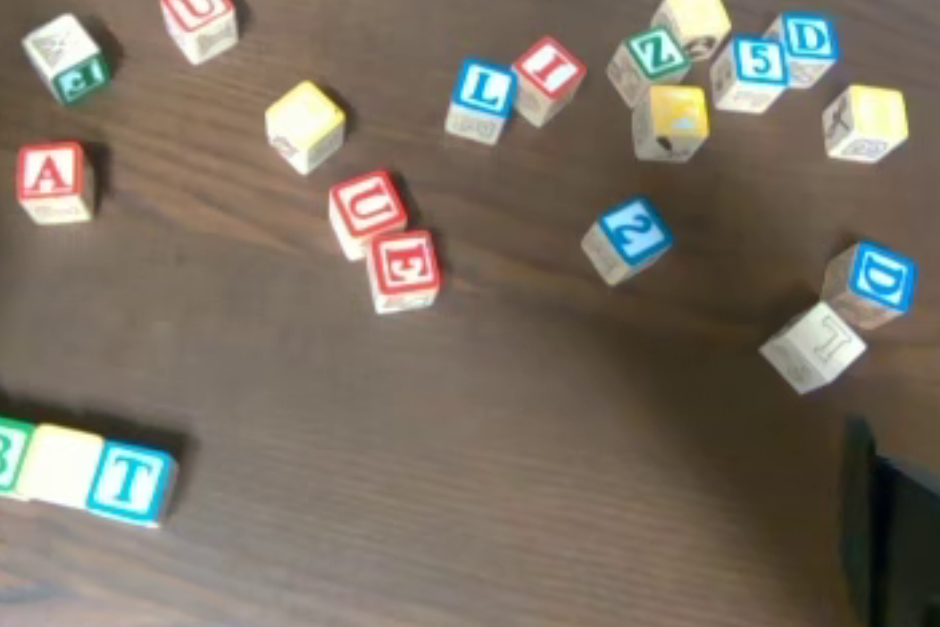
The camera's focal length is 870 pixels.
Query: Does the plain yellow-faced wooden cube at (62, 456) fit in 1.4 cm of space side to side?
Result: No
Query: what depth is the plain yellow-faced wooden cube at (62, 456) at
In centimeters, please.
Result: 37.3 cm
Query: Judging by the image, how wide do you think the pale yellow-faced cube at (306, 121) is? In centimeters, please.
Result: 3.6 cm
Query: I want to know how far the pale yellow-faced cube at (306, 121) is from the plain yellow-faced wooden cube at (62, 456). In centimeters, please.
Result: 19.6 cm
